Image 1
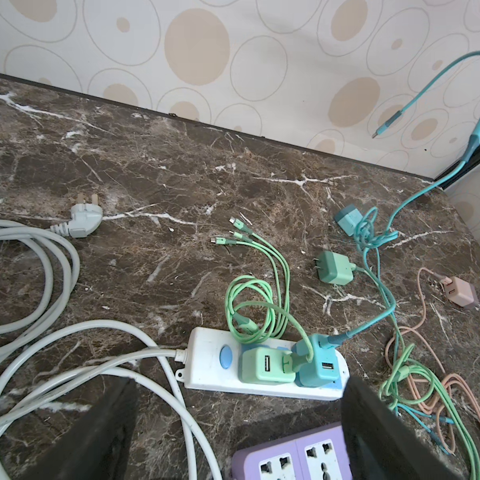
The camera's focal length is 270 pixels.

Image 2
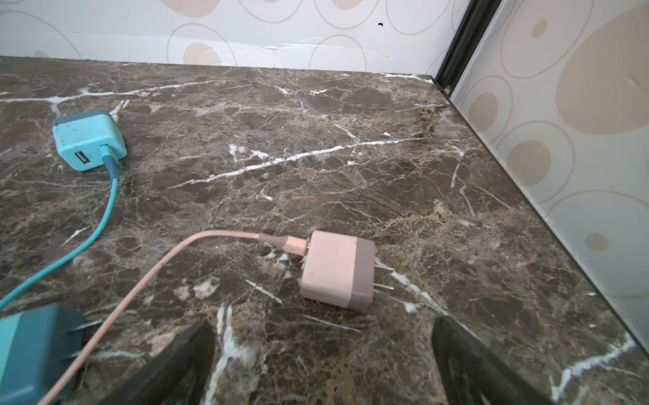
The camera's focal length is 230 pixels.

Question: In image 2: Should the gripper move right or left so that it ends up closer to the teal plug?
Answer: left

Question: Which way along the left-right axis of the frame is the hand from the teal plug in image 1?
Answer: left

